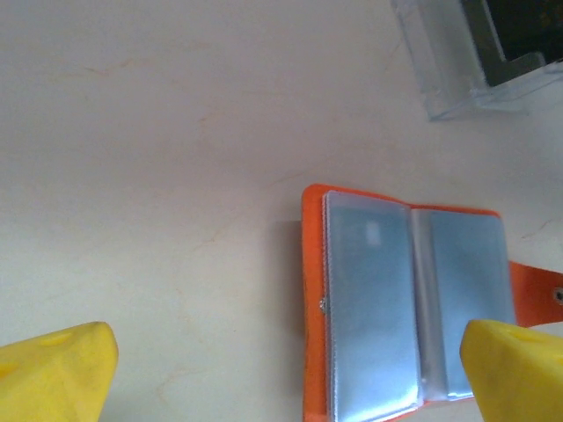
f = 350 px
What distance along the pointing axis separates the jaws from the orange cover at pixel (x=534, y=285), in millimeters? Return JSON.
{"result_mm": 100}
Is the orange cover at pixel (x=534, y=285) to your left, gripper-wise? Return JSON.
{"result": false}
